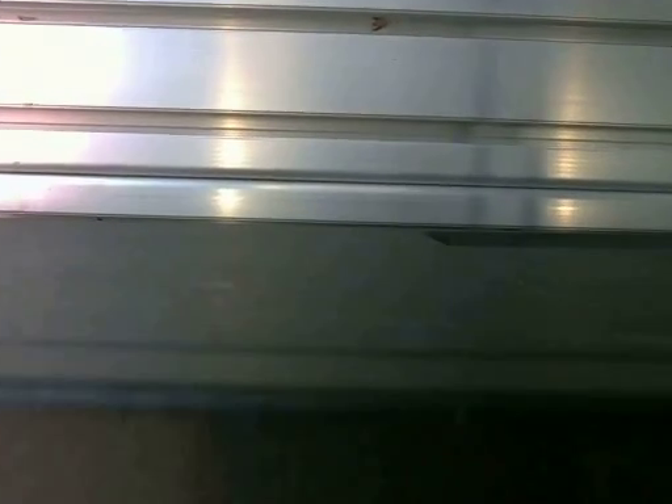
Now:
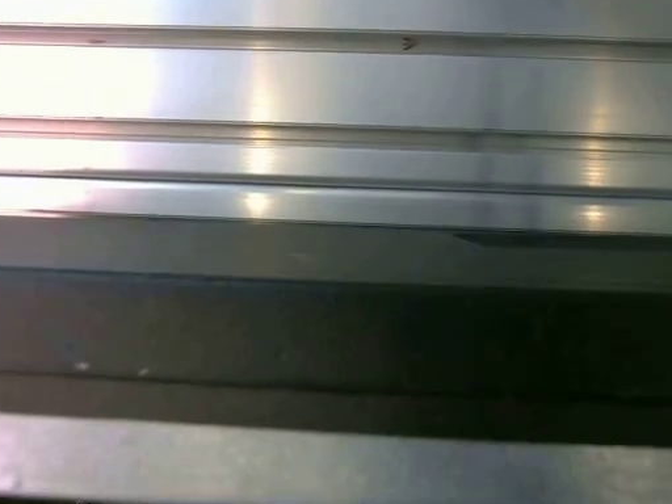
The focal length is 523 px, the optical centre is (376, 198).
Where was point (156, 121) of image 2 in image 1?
[110, 109]
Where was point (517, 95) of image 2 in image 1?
[501, 79]
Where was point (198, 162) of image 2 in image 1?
[158, 153]
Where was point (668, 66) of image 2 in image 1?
[657, 48]
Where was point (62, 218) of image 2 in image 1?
[5, 217]
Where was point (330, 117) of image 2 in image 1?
[301, 103]
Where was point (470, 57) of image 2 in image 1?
[451, 38]
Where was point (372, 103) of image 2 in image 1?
[346, 88]
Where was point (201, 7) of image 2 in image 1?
out of view
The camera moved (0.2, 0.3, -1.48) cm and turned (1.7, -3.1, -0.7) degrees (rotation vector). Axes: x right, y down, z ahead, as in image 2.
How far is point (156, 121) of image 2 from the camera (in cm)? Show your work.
Match in image 1: (110, 109)
Lens distortion: small
Corrected for the turn = (110, 109) rotated by (-1.7, 3.1, 0.7) degrees = (147, 124)
Disparity in x = 147 − 156 = -9 px, too small to triangulate
Depth by eye ≈ 22.7 cm
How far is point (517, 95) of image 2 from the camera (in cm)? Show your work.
Match in image 1: (501, 79)
Lens distortion: small
Corrected for the turn = (501, 79) rotated by (-1.7, 3.1, 0.7) degrees = (532, 95)
Disparity in x = 532 − 517 = 15 px
Pixels from centre = 532 − 376 = 156 px
Depth = (focal length × move right − pixels from centre × move ahead) / disparity = (523 × 0.2 − 156 × (-1.48)) / 15 = (104.6 − (-230.88)) / 15 = 335.48 / 15 = 22.4 cm
